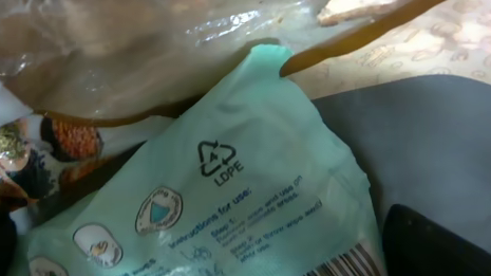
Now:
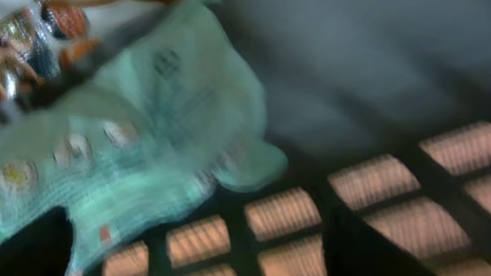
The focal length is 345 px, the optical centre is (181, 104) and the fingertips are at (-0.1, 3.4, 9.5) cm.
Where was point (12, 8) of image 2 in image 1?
[2, 121]
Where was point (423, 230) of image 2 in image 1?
out of view
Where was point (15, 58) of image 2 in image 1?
[2, 176]
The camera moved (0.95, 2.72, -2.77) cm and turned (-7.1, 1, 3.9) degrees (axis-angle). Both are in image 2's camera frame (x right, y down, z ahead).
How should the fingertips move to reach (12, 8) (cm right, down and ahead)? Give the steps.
In image 1: (2, 121)
Lens distortion: small
With the camera's turn undone = (2, 121) rotated by (7.1, -1, -3.9) degrees = (-5, 91)
Shift in y = 91 - 8 = 83 px
Pixels from centre = 91 - 104 = -13 px
Depth = (focal length * move down - pixels from centre * move ahead) / shift = (345 * 2.72 - (-13) * (-2.77)) / 83 = (938.4 - 36.01) / 83 = 902.39 / 83 = 10.9 cm
Right of the camera = (x - centre x) * depth / focal length = (12 - 181) * 10.9 / 345 = -5.3 cm
Down from the camera = (y - centre y) * depth / focal length = (8 - 104) * 10.9 / 345 = -3.0 cm
Offset = (right, down, depth) - fingertips = (-5.3, -3.0, 10.9) - (-0.1, 3.4, 9.5) = (-5.2, -6.4, 1.4) cm
Between the fingers? no
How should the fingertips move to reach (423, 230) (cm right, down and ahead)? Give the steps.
In image 1: out of view, so can't triangulate
Estimated depth ~ 10.7 cm
Right of the camera = (x - centre x) * depth / focal length = (423 - 181) * 10.7 / 345 = 7.5 cm
Down from the camera = (y - centre y) * depth / focal length = (230 - 104) * 10.7 / 345 = 3.9 cm
Offset = (right, down, depth) - fingertips = (7.5, 3.9, 10.7) - (-0.1, 3.4, 9.5) = (7.6, 0.5, 1.2) cm
Between the fingers? no
